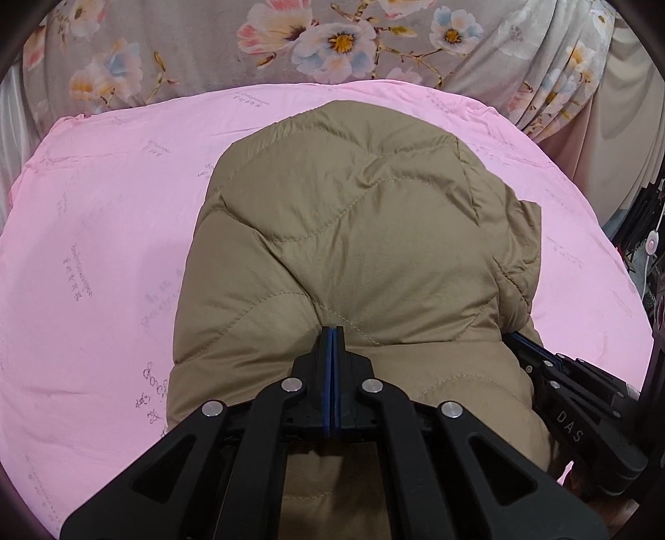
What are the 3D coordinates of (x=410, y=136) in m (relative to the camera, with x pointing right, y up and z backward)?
(0.053, 0.091, -0.151)

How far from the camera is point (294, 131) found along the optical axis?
0.161 metres

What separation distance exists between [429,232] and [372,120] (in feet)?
0.308

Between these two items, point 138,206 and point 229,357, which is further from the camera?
point 138,206

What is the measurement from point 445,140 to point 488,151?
44.9cm

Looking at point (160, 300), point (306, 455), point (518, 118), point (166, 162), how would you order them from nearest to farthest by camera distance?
point (306, 455) < point (160, 300) < point (166, 162) < point (518, 118)

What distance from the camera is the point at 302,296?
0.122 meters

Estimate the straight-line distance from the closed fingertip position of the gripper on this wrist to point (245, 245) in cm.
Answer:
6.7

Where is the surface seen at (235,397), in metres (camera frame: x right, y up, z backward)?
(-0.041, -0.054, -0.093)

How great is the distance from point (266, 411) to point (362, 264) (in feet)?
0.258

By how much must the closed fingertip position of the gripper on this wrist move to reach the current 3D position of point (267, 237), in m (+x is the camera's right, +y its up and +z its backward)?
(-0.034, 0.052, 0.000)

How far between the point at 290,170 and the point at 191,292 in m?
0.090

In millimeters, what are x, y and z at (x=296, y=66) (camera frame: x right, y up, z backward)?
(-91, 528, -505)

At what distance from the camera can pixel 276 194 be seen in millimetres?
138

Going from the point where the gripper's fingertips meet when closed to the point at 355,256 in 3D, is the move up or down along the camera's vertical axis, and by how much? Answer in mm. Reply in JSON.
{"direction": "up", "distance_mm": 41}

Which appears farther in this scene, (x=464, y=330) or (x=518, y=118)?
(x=518, y=118)

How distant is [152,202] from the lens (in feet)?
0.880

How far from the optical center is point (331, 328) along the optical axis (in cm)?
10.8

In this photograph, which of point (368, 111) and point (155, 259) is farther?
point (155, 259)

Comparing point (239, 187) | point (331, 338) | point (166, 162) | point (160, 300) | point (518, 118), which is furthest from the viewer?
point (518, 118)

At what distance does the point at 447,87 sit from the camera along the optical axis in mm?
573

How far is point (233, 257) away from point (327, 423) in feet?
0.318

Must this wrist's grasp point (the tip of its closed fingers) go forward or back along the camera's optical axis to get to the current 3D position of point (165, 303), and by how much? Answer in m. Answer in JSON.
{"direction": "forward", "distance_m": 0.059}

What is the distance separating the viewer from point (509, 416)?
7.6 centimetres

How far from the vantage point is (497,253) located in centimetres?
14.1

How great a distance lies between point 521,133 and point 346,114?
81.0 cm

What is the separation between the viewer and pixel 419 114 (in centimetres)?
51.4
